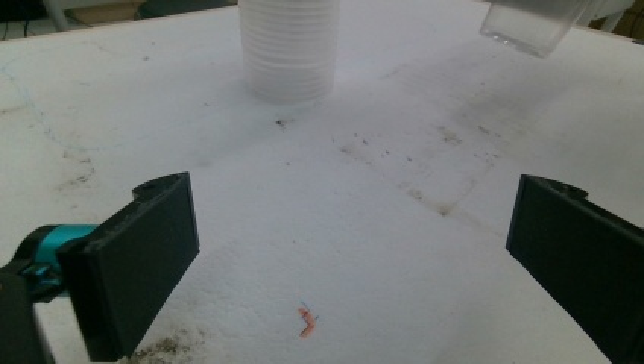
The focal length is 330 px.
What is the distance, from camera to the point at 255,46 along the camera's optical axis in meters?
0.223

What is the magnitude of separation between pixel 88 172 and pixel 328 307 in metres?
0.144

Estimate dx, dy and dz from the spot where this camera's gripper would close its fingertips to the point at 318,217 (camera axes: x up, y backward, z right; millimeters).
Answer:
(-10, -49, -12)

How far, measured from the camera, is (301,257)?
0.145 metres

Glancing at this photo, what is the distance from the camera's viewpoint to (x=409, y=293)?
13.6cm

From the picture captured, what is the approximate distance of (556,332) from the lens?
12.8cm

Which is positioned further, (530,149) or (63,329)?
(530,149)

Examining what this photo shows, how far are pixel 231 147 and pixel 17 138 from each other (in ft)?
0.402

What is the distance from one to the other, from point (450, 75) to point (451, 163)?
14.4 centimetres

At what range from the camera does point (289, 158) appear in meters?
0.196

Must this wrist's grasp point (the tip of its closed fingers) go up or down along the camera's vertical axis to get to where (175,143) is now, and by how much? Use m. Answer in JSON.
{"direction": "up", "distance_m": 0.031}

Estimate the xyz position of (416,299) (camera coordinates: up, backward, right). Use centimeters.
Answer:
(-4.8, -13.4, 3.8)

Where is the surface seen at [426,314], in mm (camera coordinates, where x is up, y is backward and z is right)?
(-52, -129, 41)

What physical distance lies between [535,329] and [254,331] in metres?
0.109

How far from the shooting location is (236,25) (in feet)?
1.208

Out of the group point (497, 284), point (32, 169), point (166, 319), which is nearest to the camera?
point (166, 319)

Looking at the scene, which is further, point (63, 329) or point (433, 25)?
point (433, 25)

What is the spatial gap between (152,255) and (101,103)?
20.4 cm

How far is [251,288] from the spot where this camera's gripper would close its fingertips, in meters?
0.054

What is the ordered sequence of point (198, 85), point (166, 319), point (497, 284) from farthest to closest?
1. point (198, 85)
2. point (497, 284)
3. point (166, 319)

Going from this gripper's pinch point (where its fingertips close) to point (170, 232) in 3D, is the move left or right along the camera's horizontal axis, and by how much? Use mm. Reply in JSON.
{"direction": "left", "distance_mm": 47}

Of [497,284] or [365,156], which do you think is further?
[365,156]

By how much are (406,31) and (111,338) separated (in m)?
0.425

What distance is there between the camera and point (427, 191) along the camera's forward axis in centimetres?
18.4

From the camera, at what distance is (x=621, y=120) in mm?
269

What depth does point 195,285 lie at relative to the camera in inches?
5.11

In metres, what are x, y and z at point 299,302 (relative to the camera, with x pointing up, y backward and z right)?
(-0.047, -0.128, -0.009)
